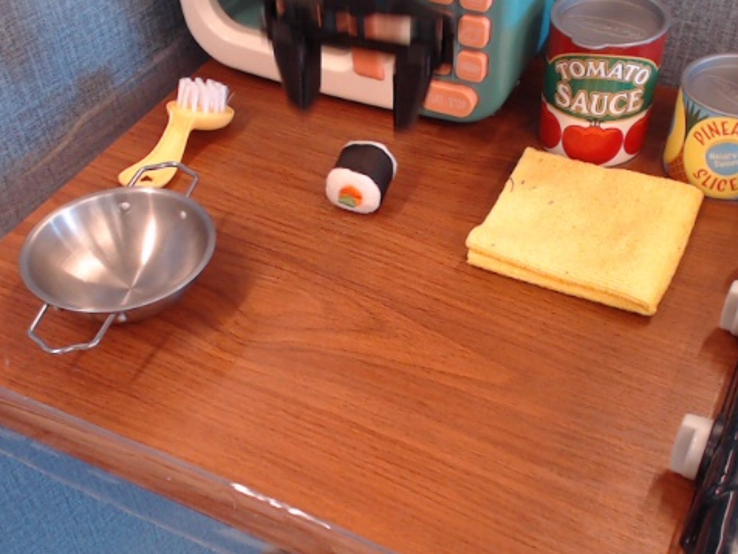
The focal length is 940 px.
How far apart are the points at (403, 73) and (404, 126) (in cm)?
3.2
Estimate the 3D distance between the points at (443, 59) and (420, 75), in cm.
1.4
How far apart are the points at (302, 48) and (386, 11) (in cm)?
5.2
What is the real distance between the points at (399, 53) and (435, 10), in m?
0.026
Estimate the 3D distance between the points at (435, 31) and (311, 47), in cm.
7.1
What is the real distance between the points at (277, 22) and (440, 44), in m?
0.082
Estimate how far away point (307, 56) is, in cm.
49.2
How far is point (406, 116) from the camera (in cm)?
48.4
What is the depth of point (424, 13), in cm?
44.9
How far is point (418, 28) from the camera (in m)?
0.460
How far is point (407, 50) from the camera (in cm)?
45.6
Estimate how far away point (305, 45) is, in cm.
48.1
